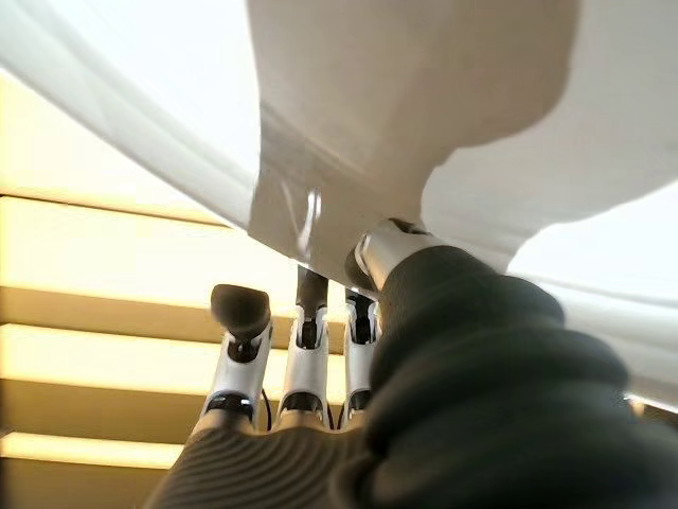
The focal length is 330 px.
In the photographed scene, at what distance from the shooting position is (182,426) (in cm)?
45.0

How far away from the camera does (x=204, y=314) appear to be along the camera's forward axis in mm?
441

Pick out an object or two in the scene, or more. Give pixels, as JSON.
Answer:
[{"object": "plate", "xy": [424, 86]}]
